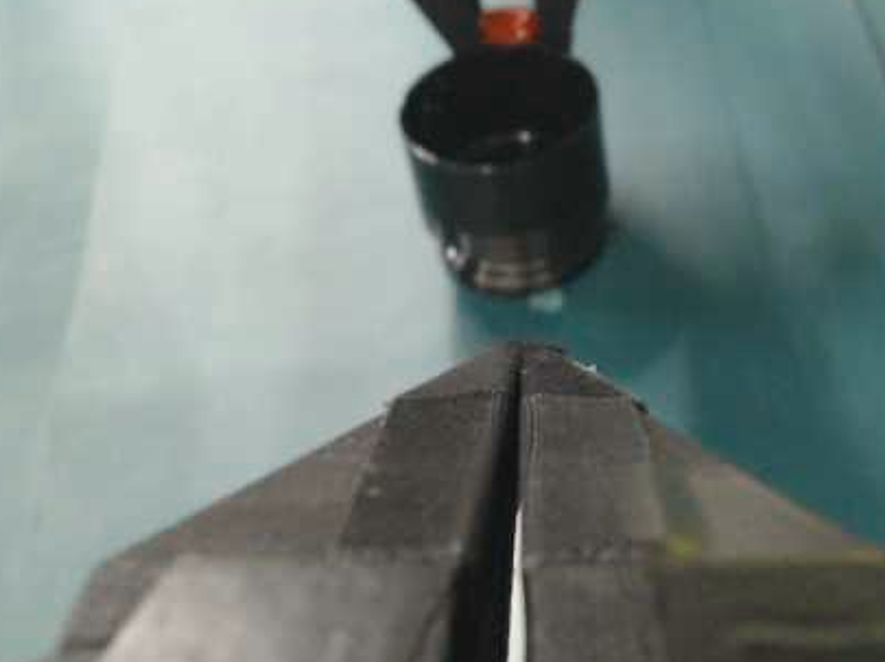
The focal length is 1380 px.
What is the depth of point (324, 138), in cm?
60.4
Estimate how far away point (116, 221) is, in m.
0.581
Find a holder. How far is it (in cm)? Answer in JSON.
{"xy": [508, 171], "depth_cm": 45.6}
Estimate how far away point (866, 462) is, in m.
0.440
